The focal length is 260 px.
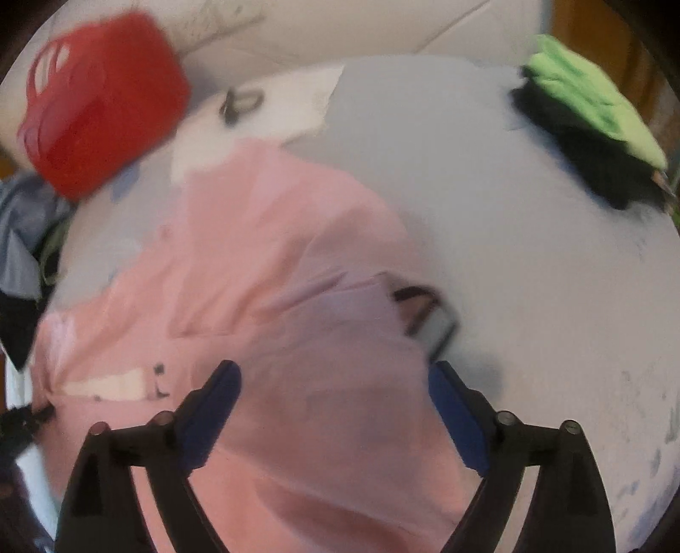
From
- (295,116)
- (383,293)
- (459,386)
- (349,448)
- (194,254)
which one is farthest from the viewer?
(295,116)

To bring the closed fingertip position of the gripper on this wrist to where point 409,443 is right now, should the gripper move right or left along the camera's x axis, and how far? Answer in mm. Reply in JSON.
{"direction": "right", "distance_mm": 35}

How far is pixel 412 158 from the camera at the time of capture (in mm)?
182

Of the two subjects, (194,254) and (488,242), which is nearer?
(488,242)

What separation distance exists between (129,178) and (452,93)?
1.437 ft

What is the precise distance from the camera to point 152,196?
0.737ft

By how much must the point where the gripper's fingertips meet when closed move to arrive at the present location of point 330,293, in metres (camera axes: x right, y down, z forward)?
(-0.005, -0.036, 0.017)

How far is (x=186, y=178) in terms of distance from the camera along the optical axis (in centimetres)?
21.7

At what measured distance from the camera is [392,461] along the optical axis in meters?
0.107

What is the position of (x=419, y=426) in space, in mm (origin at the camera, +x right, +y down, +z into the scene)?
(41, 66, 112)

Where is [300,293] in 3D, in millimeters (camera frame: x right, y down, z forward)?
(-21, 1, 148)

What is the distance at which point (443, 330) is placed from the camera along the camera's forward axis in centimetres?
13.4

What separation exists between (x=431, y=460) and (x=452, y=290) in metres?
0.094

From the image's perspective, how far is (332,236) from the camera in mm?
165

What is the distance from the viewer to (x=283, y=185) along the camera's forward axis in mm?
189

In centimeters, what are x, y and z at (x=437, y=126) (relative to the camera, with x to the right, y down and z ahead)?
(9.5, -15.5, 19.6)

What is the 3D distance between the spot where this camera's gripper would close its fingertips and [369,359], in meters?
0.016

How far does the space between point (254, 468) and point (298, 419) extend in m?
0.041

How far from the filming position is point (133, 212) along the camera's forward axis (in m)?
0.224

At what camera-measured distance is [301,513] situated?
102 millimetres

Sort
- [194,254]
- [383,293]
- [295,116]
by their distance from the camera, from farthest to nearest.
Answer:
1. [295,116]
2. [194,254]
3. [383,293]

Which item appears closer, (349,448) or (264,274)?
(349,448)

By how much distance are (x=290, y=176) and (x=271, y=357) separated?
0.139 metres

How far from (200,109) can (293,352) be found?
14.77 inches

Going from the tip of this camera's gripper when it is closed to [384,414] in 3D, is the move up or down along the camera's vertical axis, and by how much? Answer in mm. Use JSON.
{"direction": "down", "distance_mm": 23}

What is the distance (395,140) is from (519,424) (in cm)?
21.8

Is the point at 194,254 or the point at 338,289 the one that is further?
the point at 194,254
